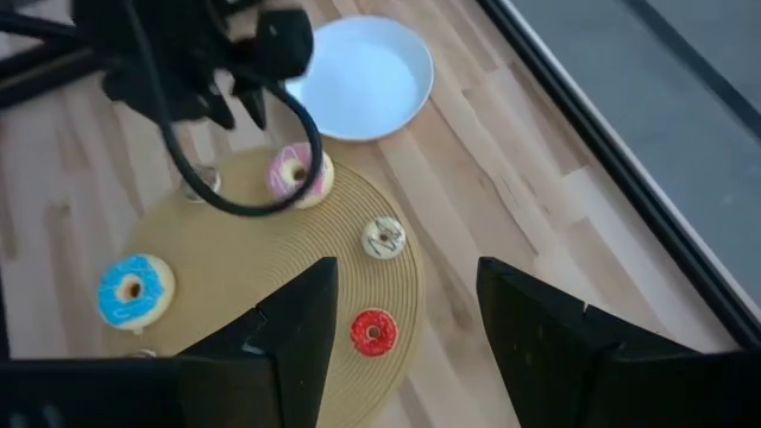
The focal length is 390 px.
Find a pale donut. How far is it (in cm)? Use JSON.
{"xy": [384, 237], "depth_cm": 44.5}
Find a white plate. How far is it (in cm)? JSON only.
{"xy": [365, 83], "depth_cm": 52.9}
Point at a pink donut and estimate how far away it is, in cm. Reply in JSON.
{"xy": [289, 165], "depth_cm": 46.8}
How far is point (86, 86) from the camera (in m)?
0.56
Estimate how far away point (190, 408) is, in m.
0.04
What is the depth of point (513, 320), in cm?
8.5
